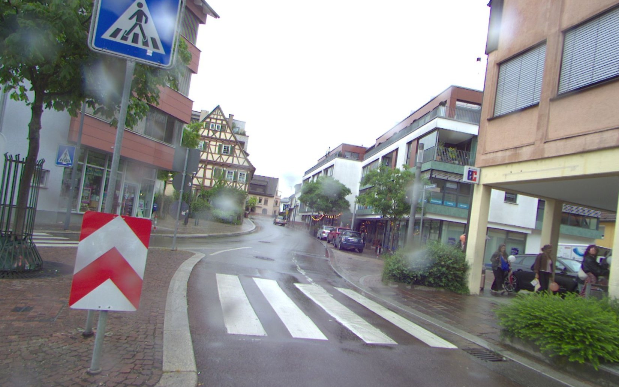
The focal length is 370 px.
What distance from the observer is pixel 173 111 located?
69.0 feet

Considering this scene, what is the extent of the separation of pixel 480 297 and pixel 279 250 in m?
10.3

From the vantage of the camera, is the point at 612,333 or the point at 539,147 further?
the point at 539,147

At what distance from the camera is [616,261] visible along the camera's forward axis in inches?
265

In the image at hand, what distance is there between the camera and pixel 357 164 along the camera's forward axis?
4662cm

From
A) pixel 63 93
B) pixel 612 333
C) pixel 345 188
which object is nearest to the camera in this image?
pixel 612 333

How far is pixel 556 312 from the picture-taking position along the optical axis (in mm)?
5303

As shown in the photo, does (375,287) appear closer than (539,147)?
No

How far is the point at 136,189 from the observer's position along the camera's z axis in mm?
20137

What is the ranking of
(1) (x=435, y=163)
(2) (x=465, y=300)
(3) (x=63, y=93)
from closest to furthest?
(3) (x=63, y=93) < (2) (x=465, y=300) < (1) (x=435, y=163)

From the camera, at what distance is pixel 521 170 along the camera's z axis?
925cm

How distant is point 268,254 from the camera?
52.0 feet

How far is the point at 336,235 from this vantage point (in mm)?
30476

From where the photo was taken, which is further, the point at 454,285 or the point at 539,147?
the point at 454,285

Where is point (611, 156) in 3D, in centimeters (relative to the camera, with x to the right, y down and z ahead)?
(590, -68, 721)

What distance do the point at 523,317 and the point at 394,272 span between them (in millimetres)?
5017

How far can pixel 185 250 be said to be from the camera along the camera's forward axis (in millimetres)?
11659

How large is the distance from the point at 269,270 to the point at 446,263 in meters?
4.99

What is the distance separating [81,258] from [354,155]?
152ft

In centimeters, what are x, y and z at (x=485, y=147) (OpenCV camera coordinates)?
(501, -125, 1056)

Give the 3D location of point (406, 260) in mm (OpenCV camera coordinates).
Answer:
(2847, 1912, 10761)

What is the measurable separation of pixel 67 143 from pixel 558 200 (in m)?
18.4

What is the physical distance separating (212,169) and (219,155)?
180 cm
